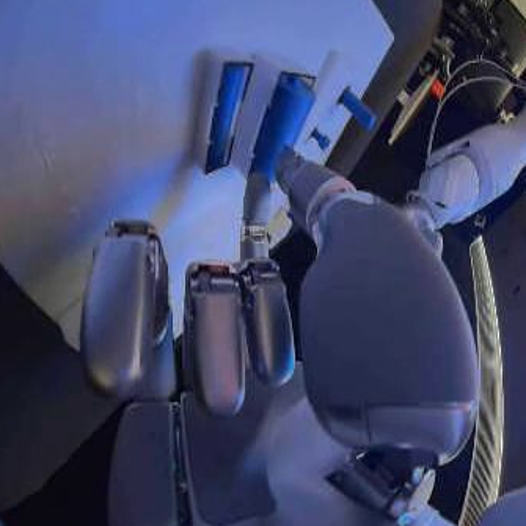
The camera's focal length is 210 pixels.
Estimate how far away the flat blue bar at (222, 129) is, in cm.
10.5
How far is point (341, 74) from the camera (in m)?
0.189
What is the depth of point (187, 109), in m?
0.092
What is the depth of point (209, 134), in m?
0.104
